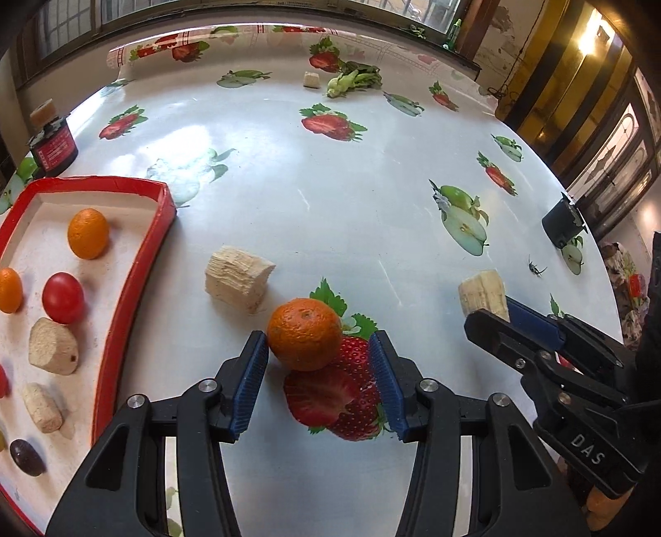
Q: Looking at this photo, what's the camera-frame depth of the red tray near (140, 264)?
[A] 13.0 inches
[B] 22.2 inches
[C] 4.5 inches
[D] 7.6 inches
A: [C] 4.5 inches
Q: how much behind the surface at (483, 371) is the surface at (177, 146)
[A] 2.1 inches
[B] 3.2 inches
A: [A] 2.1 inches
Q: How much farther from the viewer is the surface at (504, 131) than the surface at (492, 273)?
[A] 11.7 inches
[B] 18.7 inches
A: [A] 11.7 inches
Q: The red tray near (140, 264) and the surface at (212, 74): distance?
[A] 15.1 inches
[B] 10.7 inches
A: [A] 15.1 inches
